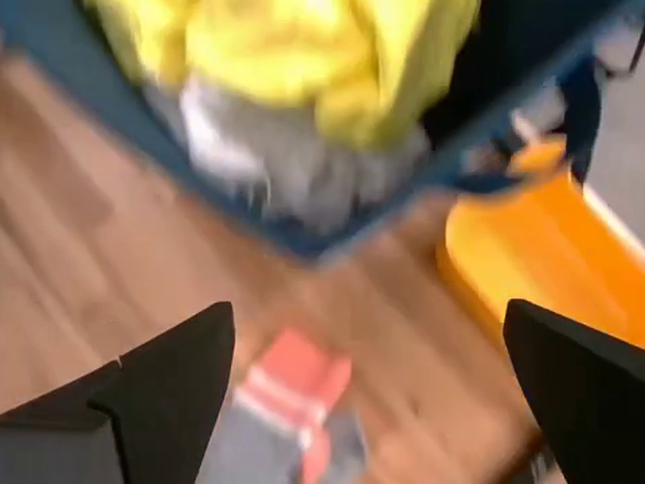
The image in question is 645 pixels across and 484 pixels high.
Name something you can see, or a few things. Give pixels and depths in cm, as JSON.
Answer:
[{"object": "orange tray", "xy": [570, 269], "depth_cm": 39.9}]

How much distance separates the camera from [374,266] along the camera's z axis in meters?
0.40

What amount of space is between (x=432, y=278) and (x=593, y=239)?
14.9 cm

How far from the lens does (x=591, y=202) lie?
0.37 metres

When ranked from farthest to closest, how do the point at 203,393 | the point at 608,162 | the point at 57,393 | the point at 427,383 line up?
the point at 608,162 > the point at 427,383 > the point at 203,393 > the point at 57,393

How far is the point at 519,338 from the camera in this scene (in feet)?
0.32

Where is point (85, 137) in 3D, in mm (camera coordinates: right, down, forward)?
(-223, -98, 414)

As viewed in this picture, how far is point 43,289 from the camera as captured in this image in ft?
1.26

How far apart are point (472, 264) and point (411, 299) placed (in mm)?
68

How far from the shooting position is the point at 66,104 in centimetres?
42.0

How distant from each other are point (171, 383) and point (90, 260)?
14.37 inches

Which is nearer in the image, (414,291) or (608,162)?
(414,291)

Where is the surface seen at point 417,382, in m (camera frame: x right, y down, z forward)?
(0.083, 0.122, 0.375)

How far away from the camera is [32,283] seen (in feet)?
1.26

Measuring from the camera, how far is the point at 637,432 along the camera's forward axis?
0.212 feet

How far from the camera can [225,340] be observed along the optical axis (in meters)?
0.10

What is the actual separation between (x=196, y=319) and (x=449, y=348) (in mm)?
329

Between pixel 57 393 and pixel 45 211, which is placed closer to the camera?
pixel 57 393
